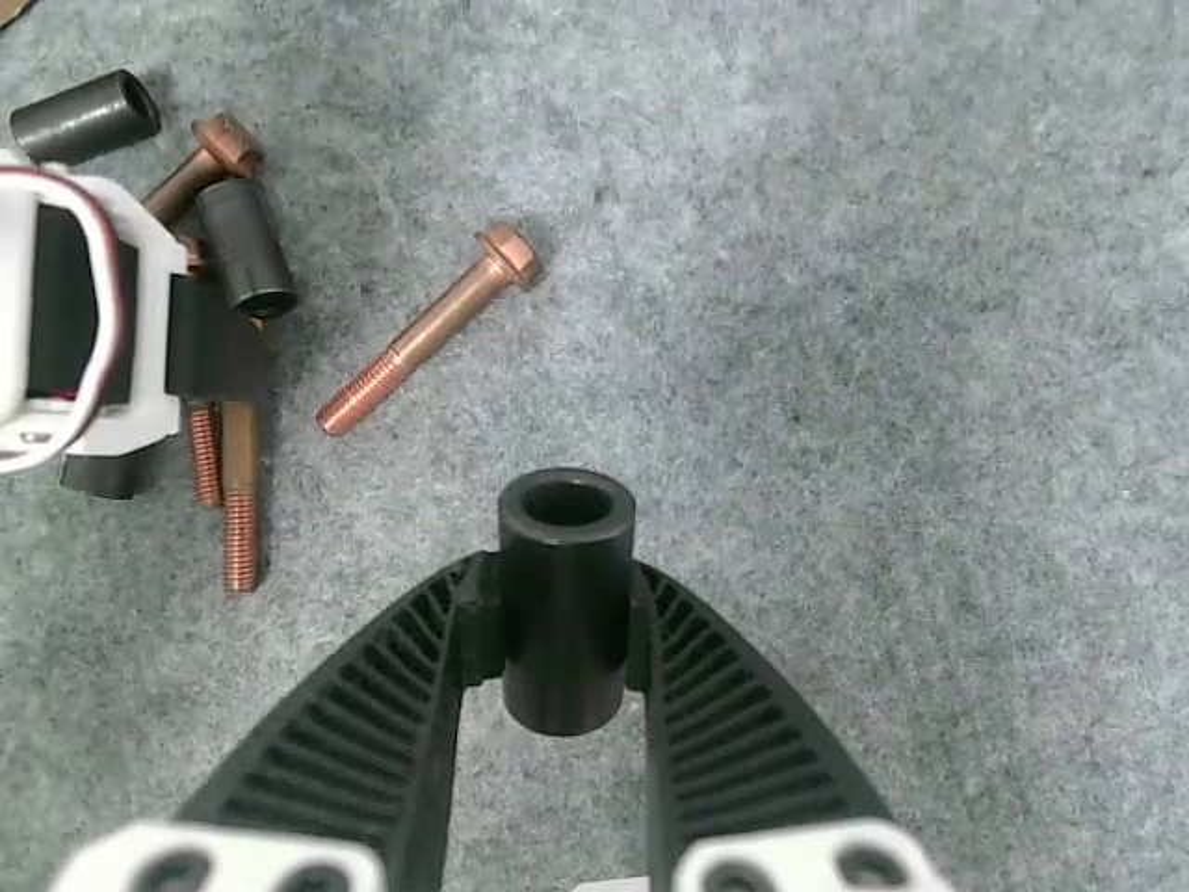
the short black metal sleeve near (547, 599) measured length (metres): 0.041
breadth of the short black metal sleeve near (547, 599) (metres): 0.019
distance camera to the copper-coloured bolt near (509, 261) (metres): 0.220
